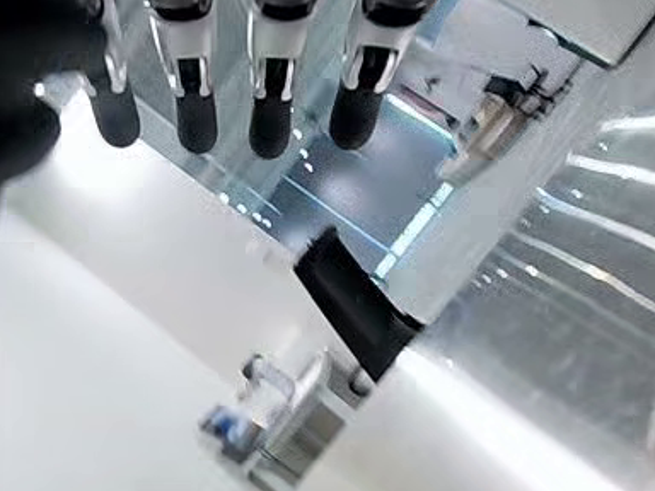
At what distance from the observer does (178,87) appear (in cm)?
17.6

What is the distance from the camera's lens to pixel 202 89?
0.180 m

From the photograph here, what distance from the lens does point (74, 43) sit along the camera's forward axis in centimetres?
5.3

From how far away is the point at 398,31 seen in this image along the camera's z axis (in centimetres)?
14.2

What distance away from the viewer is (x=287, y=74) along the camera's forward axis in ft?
0.597

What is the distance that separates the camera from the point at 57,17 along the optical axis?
5.0 centimetres
